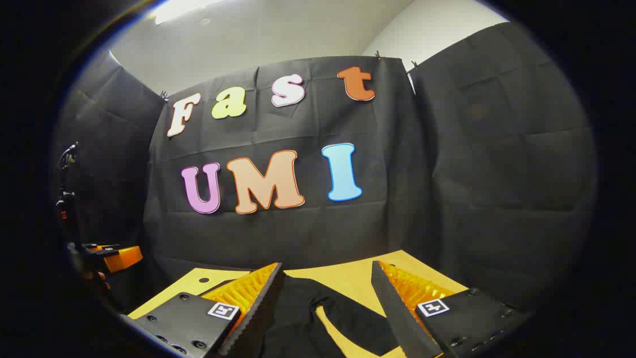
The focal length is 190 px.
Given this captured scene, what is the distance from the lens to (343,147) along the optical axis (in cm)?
88.6

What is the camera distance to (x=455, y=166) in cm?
78.1

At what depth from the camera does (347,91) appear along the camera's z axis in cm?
91.8

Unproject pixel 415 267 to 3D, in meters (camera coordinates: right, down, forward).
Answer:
(0.392, 0.390, 0.599)

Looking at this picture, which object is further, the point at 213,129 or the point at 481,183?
the point at 213,129

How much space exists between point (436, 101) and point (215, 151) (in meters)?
1.268

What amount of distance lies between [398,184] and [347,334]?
768 millimetres

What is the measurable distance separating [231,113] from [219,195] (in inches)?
20.56

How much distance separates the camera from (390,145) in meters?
0.869

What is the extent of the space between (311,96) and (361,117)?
0.294 meters

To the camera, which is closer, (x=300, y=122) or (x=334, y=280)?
(x=334, y=280)

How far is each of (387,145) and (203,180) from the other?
982 mm

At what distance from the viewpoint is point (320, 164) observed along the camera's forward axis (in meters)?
0.886

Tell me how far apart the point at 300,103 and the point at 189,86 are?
831mm

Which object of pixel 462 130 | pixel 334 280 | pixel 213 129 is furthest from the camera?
pixel 213 129

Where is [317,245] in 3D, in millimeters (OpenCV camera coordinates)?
(-3, 358, 849)

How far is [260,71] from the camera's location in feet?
3.097

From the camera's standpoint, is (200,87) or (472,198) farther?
(200,87)

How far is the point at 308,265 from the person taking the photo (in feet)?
2.759

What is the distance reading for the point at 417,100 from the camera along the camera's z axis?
3.107 ft

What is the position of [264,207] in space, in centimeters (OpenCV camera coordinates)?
(-25.9, 15.0, 87.3)

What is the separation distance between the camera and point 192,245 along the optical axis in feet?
2.781

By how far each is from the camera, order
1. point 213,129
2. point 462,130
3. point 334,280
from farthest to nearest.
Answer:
point 213,129, point 462,130, point 334,280
